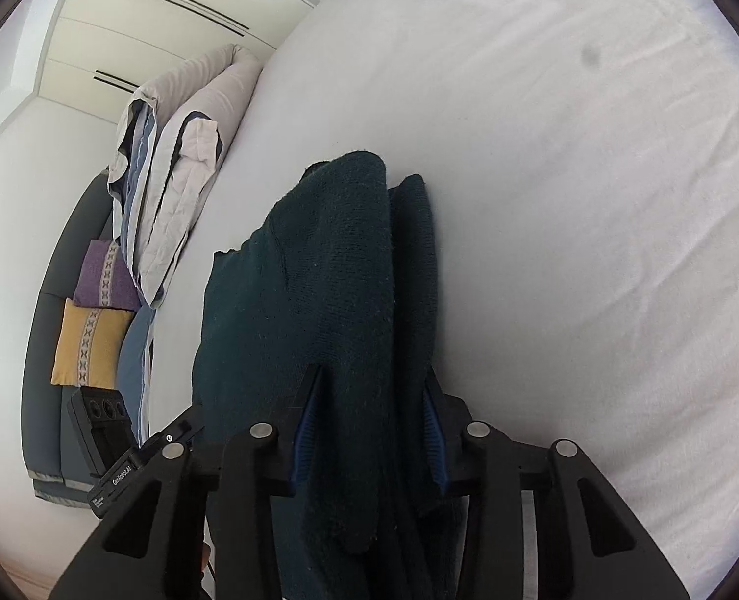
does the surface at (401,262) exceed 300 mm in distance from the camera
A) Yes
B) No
B)
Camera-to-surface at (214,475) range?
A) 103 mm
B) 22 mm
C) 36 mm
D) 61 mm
D)
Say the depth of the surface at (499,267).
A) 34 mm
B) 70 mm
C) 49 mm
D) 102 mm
D)
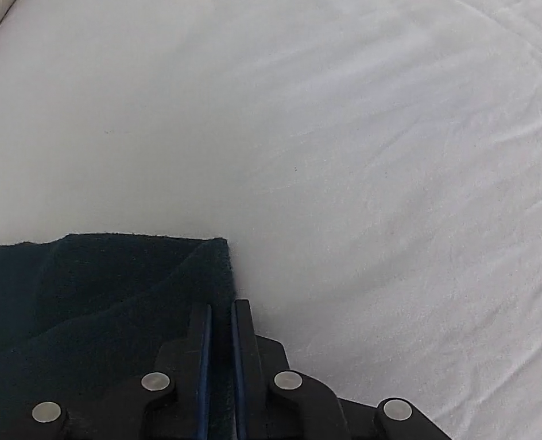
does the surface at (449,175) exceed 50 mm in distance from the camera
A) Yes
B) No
A)
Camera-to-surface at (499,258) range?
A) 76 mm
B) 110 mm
B)
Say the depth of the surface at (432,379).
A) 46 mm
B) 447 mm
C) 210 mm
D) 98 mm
D)
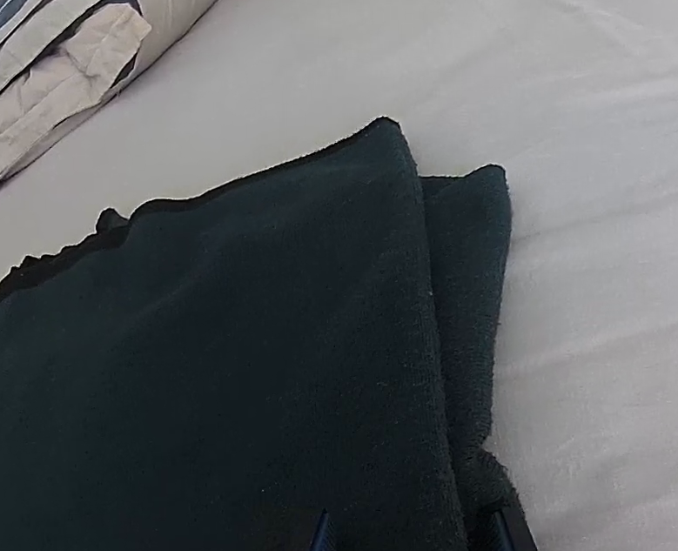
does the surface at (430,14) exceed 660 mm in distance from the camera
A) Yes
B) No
B)
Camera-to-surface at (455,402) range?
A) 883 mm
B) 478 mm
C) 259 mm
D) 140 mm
D)
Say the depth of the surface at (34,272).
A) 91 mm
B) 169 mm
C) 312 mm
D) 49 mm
C)
